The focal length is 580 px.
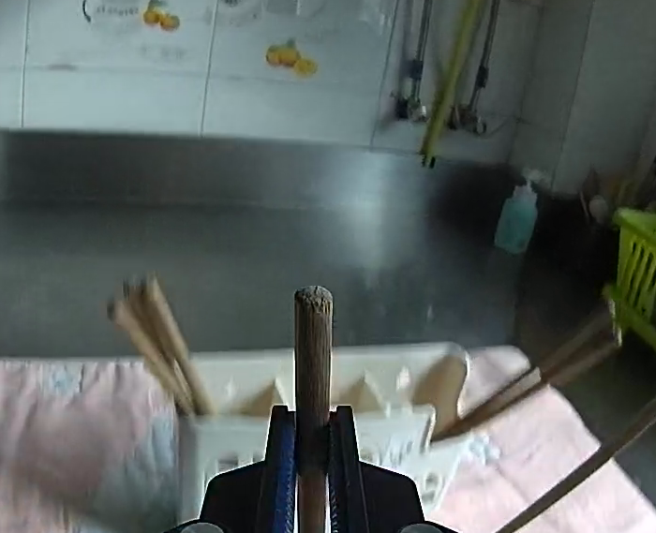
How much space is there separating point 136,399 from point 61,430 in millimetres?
79

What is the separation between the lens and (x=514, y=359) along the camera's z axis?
2.205ft

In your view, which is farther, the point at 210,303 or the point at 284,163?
the point at 284,163

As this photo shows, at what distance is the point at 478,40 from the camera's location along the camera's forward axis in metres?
1.054

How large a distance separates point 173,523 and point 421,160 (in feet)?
2.991

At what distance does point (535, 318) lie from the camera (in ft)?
2.742

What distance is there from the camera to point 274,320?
70.4cm

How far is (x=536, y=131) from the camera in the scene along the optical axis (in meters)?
1.124

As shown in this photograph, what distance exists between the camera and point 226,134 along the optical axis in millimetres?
1029

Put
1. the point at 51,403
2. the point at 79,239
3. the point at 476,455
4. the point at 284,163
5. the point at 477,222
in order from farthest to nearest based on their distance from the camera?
the point at 477,222
the point at 284,163
the point at 79,239
the point at 476,455
the point at 51,403

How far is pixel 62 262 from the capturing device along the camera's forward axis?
29.07 inches

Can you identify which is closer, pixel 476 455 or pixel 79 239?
pixel 476 455

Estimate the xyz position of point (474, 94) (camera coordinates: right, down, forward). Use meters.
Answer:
(0.294, -0.345, 1.097)

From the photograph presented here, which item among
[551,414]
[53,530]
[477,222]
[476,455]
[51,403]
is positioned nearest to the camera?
[53,530]

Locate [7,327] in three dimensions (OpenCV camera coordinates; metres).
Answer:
(-0.358, 0.067, 0.575)

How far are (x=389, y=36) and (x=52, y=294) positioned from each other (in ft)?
2.470

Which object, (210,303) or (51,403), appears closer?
(51,403)

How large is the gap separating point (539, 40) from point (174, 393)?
43.41 inches

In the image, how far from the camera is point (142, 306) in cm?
23.2

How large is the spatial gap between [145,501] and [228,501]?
0.354m

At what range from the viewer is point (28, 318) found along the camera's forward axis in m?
0.600

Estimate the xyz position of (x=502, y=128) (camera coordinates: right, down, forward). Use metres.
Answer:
(0.371, -0.293, 1.165)

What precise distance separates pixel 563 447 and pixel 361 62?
0.781 m
